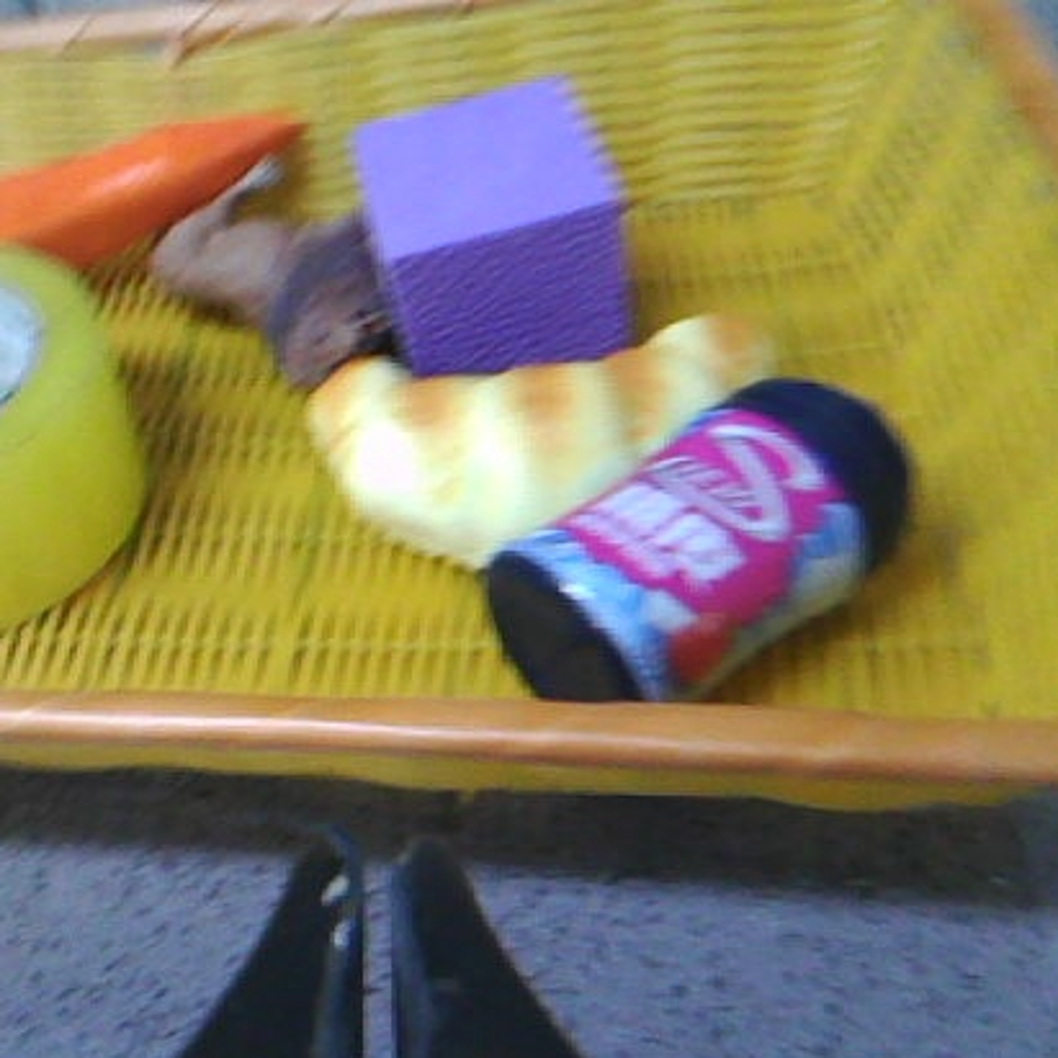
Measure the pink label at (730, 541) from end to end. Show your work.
Actual size: about 3.8 cm
Edge pixels: (655, 453), (779, 598)
Size in pixels = sqrt((779 - 655)^2 + (598 - 453)^2) = 191 px
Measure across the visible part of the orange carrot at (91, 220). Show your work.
Actual size: about 3.2 cm
Edge pixels: (74, 156), (103, 260)
Size in pixels = sqrt((103 - 74)^2 + (260 - 156)^2) = 108 px
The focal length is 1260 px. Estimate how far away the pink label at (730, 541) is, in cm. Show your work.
Depth = focal length * actual size / size in pixels = 1260 * 3.8 / 191 = 25.1 cm
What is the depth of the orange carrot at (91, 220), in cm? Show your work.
Depth = focal length * actual size / size in pixels = 1260 * 3.2 / 108 = 37.3 cm
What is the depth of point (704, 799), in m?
0.269
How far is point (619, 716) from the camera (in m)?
0.194
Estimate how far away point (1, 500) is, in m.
0.295
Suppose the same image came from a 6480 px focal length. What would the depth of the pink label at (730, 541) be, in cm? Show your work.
Depth = focal length * actual size / size in pixels = 6480 * 3.8 / 191 = 128.9 cm
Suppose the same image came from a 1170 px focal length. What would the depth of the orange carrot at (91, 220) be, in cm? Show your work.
Depth = focal length * actual size / size in pixels = 1170 * 3.2 / 108 = 34.7 cm
